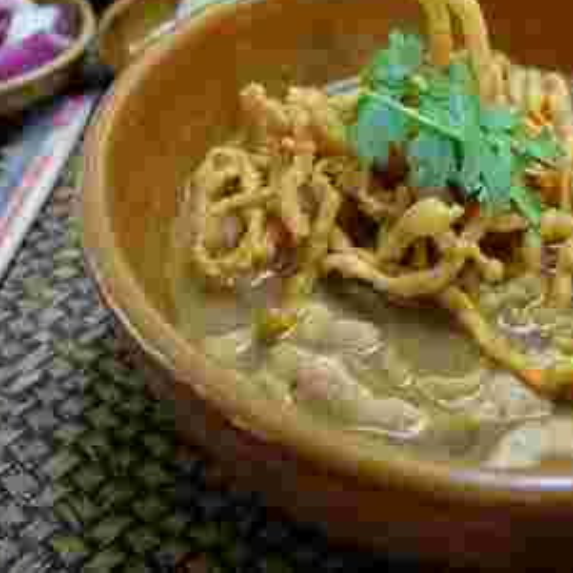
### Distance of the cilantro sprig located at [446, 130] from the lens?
25.4 centimetres

